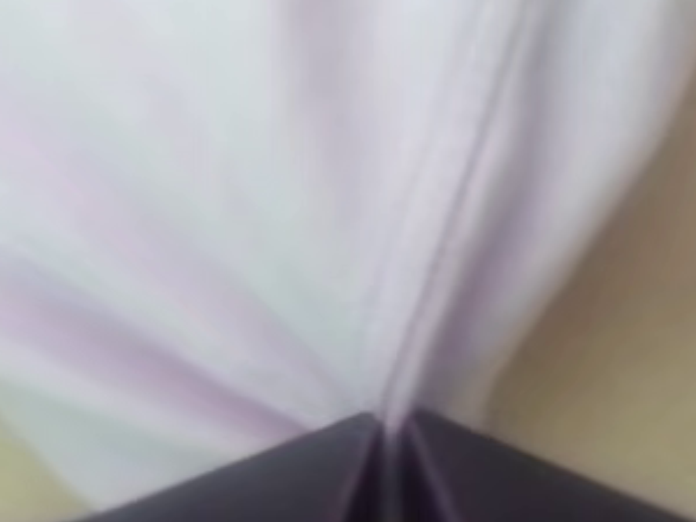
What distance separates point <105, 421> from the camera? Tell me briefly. About 0.174 m.
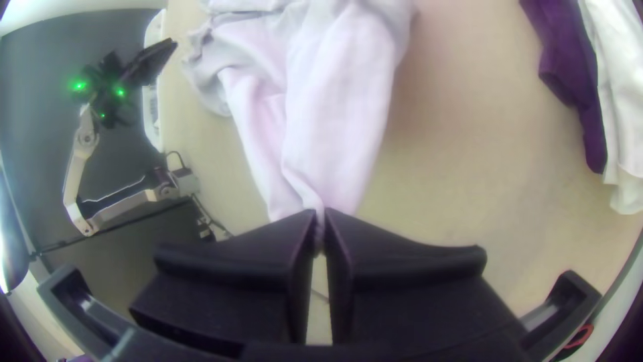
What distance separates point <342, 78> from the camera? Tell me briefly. About 0.155 m.
